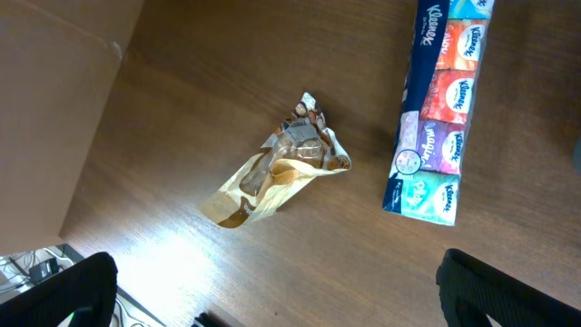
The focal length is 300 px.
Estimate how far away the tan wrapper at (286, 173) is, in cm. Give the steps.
Real size ≈ 16.8 cm
Edges: (239, 225), (328, 129)
Size in pixels = sqrt((328 - 239)^2 + (225 - 129)^2) = 131 px
Depth = focal length * real size / size in pixels = 300 * 16.8 / 131 = 38.5 cm
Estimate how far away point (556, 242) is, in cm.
31.4
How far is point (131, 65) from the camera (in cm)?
53.8
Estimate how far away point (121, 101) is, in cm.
54.2
